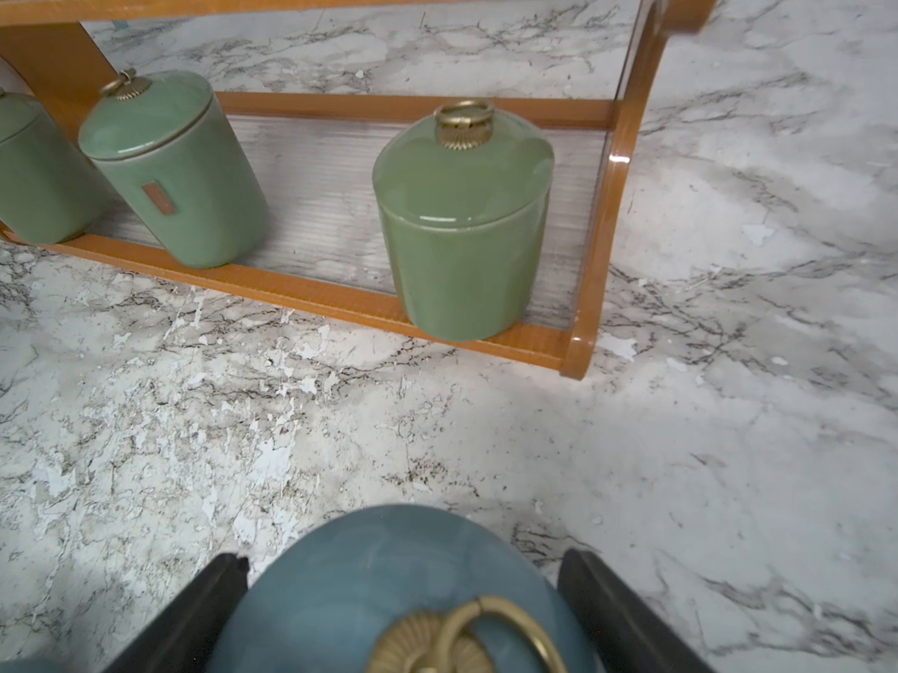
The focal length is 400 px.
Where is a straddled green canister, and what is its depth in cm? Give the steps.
Position in the image: (464, 173)
Endpoints: (379, 207), (542, 232)
Size in pixels = sqrt((542 - 379)^2 + (232 - 207)^2) = 165 px
Physical size ≈ 6.8 cm
Distance from the camera = focal length * physical size / size in pixels = 400 * 6.8 / 165 = 16.5 cm
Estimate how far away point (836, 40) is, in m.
0.28
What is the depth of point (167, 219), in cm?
24.2
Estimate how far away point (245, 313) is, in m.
0.29
